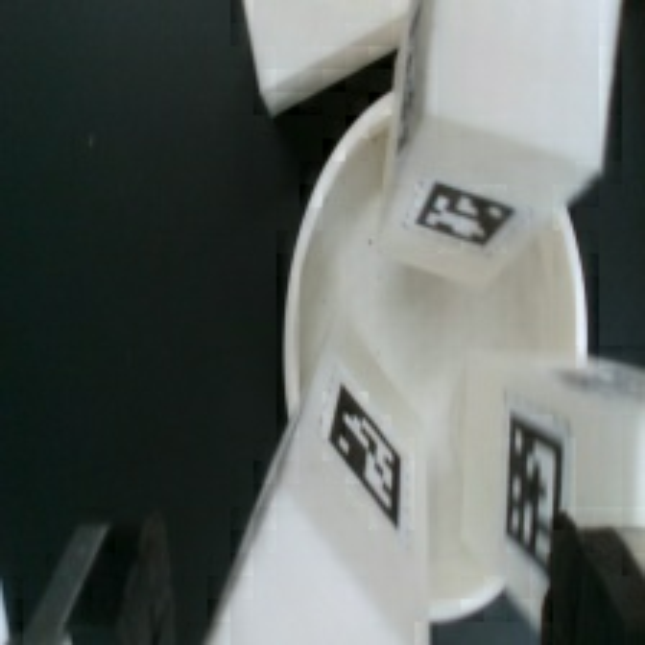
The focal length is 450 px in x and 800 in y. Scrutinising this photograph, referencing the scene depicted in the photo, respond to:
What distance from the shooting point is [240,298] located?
0.590ft

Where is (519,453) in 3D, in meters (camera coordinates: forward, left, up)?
(0.129, -0.054, -0.022)

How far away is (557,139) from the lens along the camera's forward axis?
91 millimetres

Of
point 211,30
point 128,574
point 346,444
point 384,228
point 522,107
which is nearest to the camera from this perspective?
point 128,574

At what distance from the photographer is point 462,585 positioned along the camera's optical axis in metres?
0.162

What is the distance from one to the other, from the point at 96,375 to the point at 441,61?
5.95 inches

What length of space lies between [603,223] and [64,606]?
19.1cm

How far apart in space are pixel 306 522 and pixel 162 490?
0.380ft

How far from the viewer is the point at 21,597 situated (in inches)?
7.26

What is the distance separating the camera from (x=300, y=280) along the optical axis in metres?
0.155

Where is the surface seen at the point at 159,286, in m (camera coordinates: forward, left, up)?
(0.179, 0.066, 0.007)

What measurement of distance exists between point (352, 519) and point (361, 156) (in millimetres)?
84

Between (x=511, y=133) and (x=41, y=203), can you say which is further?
(x=41, y=203)

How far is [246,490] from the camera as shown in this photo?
184 millimetres

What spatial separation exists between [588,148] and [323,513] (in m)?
0.067

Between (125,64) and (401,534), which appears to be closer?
(401,534)

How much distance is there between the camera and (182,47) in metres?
0.175

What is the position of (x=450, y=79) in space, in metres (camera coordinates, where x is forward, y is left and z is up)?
(0.091, -0.025, 0.027)

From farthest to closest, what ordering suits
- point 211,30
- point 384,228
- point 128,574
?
point 211,30 > point 384,228 > point 128,574

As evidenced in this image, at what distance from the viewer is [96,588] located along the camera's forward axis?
0.222 feet

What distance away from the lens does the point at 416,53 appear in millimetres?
110

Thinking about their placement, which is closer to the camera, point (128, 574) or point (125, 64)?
point (128, 574)

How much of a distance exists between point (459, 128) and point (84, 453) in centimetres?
16.1
